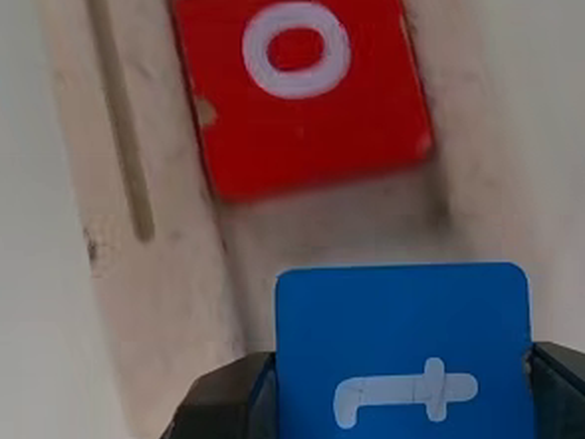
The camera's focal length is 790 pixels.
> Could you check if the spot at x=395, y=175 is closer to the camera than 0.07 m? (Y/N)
N
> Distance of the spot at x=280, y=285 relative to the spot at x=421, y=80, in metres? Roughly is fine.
About 0.04 m, straight-line.
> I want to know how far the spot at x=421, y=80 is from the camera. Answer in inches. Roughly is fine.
Close to 5 in.
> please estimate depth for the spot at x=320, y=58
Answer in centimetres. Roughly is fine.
11 cm or so.
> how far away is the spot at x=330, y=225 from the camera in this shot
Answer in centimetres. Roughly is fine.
I'd estimate 12 cm.
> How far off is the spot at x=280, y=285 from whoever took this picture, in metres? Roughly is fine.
Approximately 0.10 m.
